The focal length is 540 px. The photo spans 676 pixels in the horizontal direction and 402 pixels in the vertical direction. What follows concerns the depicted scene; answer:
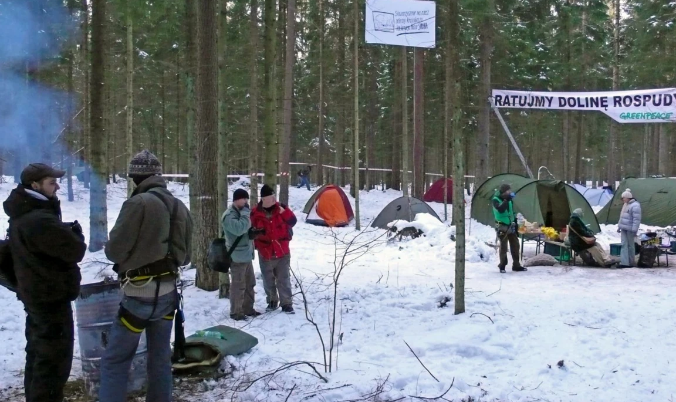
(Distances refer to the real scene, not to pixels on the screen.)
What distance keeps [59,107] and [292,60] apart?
389 inches

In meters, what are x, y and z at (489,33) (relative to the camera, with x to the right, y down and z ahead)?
(5.28, -5.84, 19.06)

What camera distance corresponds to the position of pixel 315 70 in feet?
88.0

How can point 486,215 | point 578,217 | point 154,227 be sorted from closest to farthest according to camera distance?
point 154,227, point 578,217, point 486,215

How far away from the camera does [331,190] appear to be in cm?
1870

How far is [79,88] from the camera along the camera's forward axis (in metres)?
25.1

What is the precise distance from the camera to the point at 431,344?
5828mm

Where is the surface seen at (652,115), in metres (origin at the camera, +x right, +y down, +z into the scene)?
(8.83, -2.39, 15.32)

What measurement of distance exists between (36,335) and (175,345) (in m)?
1.38

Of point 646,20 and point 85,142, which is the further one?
point 646,20

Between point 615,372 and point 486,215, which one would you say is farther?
point 486,215

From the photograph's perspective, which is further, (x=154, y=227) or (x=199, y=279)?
(x=199, y=279)

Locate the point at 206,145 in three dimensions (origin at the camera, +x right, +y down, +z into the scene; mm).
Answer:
(-1886, -801, 7821)

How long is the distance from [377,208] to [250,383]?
18.2 metres

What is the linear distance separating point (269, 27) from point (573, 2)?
21.0 metres

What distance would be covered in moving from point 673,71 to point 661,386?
2493 cm

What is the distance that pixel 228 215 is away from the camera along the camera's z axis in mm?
6895

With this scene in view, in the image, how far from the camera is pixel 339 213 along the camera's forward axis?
18.4 meters

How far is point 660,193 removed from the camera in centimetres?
1678

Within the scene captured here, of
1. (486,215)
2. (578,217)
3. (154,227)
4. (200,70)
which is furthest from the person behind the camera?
(486,215)

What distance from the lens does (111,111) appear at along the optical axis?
25.9 m

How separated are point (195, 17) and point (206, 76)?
2.26 m

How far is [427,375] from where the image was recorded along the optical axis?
5.00 meters
